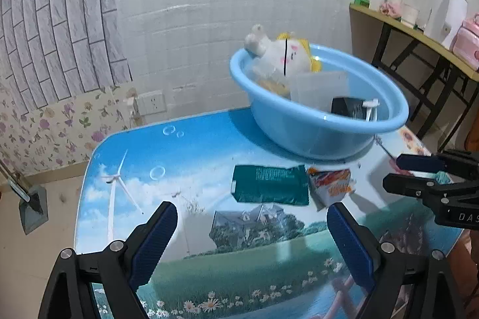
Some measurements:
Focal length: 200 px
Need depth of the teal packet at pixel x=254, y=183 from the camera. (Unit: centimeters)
22.0 centimeters

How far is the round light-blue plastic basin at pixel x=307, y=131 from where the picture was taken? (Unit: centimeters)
20.5 centimeters

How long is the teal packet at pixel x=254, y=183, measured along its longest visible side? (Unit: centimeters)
8.6 centimeters

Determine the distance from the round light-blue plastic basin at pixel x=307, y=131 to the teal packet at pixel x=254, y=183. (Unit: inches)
3.2 inches

